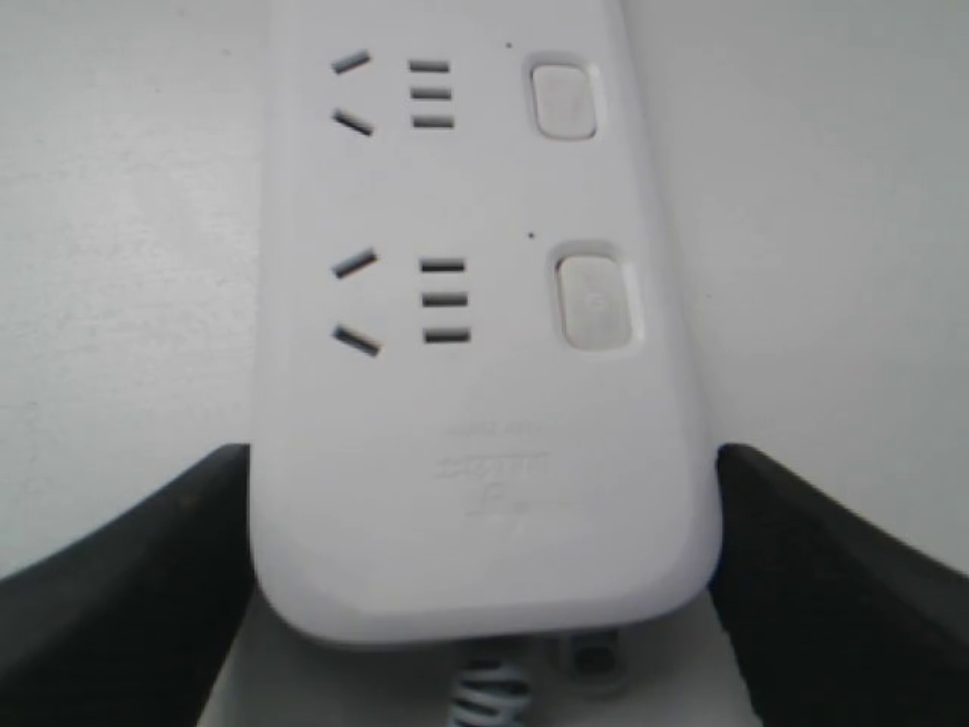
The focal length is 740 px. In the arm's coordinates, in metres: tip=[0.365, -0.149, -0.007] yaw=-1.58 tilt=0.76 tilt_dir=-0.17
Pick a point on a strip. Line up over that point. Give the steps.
Strip: pixel (471, 379)
Spot straight below the gripper: (492, 528)
Offset right in the picture ~ -0.005 m
Offset up in the picture ~ 0.022 m
Picture right, in the arm's axes = (cos(yaw), sin(yaw)) = (cos(-1.58), sin(-1.58)) = (-0.009, -1.000)
Picture up, in the arm's axes = (-sin(yaw), cos(yaw)) = (1.000, -0.009)
Move = offset right * picture right + offset up * picture up = -0.005 * (-0.009, -1.000) + 0.022 * (1.000, -0.009) = (0.022, 0.005) m
Goal = tip + move = (0.365, -0.149) + (0.022, 0.005) = (0.387, -0.144) m
Distance to move = sqrt(0.022**2 + 0.005**2) = 0.023 m
Already lined up (within 0.02 m)? 0.023 >= 0.02, so no
